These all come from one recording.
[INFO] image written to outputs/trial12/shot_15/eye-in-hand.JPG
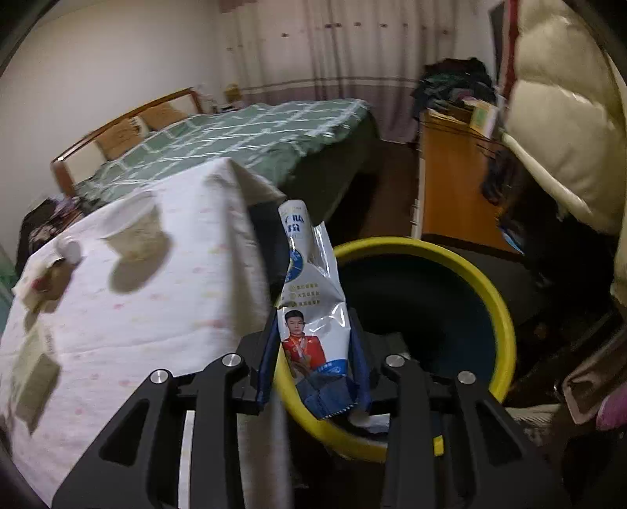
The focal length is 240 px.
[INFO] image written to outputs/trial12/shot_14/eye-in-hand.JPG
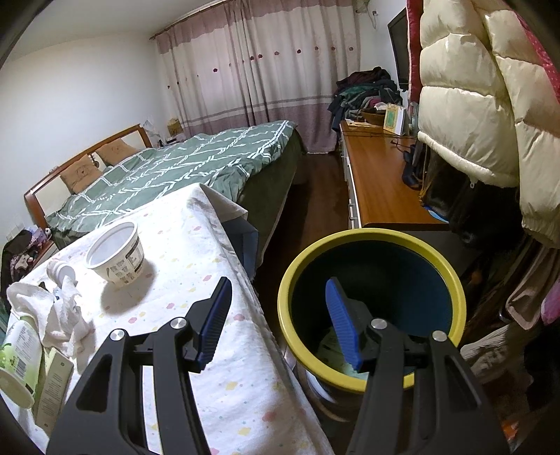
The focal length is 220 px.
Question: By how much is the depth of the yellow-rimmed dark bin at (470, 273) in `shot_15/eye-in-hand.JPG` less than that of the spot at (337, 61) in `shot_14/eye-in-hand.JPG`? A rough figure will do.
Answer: 178 cm

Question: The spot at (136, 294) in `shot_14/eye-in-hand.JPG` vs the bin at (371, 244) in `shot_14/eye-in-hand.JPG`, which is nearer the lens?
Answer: the spot at (136, 294) in `shot_14/eye-in-hand.JPG`

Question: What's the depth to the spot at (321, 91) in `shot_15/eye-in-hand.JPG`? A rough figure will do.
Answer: 233 cm

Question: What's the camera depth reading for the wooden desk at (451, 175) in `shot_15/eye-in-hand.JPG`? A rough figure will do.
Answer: 63 cm

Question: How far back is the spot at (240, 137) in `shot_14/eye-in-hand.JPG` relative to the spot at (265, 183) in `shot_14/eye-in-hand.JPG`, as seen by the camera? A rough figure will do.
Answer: 55 cm

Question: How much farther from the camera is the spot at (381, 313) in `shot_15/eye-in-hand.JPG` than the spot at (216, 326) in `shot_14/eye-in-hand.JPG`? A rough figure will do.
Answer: 23 cm

